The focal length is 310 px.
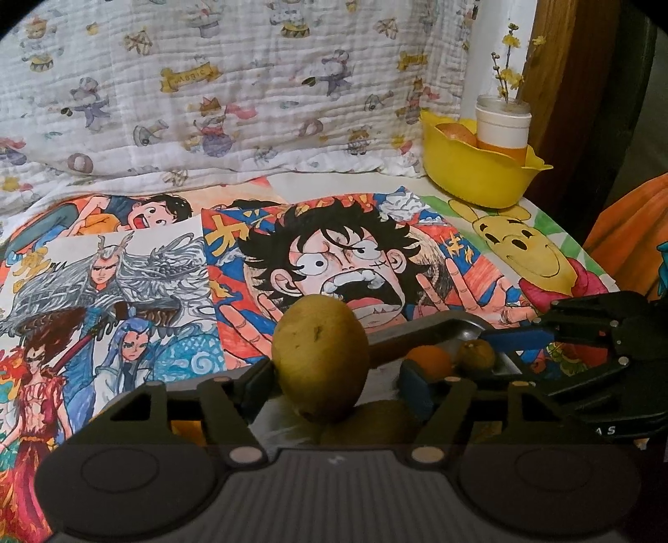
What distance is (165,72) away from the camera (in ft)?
0.791

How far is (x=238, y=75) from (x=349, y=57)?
14.8 centimetres

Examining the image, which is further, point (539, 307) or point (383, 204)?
point (383, 204)

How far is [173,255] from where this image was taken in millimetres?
267

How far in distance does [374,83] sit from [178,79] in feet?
0.856

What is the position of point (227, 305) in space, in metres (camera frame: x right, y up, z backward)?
(-0.086, -0.012, -0.232)

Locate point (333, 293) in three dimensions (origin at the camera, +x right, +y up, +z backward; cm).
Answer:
(-0.3, -0.3, -25.8)

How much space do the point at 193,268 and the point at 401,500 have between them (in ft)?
0.854

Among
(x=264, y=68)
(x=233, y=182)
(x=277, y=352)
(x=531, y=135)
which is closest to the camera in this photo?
(x=277, y=352)

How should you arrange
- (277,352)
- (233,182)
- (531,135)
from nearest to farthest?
(277,352) → (233,182) → (531,135)

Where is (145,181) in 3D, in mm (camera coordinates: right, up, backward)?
(-236, 133, -311)

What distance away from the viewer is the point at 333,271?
0.276 m

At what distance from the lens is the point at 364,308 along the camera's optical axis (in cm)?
25.1

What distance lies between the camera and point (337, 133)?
0.409 metres

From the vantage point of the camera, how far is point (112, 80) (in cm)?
21.4

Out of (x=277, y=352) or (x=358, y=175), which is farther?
(x=358, y=175)

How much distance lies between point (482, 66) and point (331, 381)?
1.841 feet

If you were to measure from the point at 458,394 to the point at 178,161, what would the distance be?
14.99 inches

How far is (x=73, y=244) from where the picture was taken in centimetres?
24.2

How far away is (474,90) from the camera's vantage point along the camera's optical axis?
435 millimetres

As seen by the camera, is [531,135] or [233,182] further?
[531,135]

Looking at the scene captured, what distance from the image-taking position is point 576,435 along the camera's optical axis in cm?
5.3

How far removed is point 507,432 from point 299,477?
0.051m
